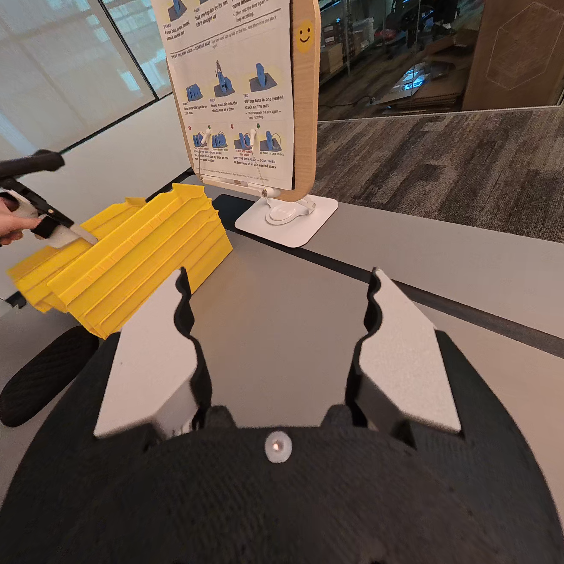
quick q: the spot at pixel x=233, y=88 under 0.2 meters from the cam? No
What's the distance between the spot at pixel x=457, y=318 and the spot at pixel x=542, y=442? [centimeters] 13.7
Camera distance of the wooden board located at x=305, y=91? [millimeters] 284
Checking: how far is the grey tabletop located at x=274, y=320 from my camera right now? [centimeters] 39.3
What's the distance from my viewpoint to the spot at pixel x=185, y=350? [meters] 0.077
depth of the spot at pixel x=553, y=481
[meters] 0.207
